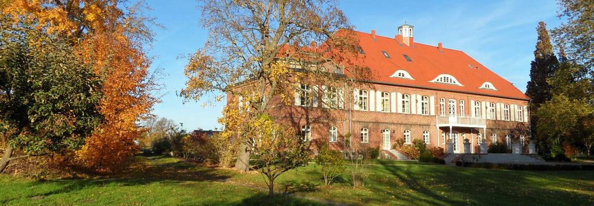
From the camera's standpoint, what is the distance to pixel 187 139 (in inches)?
1135

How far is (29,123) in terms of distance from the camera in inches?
342

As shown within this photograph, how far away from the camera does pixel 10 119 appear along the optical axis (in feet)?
27.4

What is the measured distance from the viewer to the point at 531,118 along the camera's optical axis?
43.3 meters

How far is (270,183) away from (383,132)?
22737mm

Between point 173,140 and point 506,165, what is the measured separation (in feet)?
73.2

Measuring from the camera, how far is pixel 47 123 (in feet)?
28.1

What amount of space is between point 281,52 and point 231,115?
943 centimetres

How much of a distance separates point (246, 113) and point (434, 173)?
10.9 m

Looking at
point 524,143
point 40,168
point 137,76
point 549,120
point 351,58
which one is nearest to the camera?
point 40,168

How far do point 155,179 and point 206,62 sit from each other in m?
5.81

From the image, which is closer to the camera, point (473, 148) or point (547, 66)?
point (473, 148)

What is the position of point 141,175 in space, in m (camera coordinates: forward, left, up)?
(17.81, 6.25, -2.91)

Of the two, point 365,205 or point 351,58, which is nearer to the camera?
point 365,205

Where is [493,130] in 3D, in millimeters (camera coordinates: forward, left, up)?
(38812, -17155, -2382)

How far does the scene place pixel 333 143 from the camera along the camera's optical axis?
30.5 metres

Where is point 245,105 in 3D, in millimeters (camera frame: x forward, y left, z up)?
(14602, 1706, -76)

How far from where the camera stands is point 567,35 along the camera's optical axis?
62.2 ft

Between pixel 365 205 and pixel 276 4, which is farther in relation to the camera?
pixel 276 4

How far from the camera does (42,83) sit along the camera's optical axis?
8164 mm

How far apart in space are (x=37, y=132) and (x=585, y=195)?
14852 millimetres

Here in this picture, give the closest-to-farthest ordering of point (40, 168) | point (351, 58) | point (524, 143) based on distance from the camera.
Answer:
point (40, 168), point (351, 58), point (524, 143)

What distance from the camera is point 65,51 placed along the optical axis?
9.05m
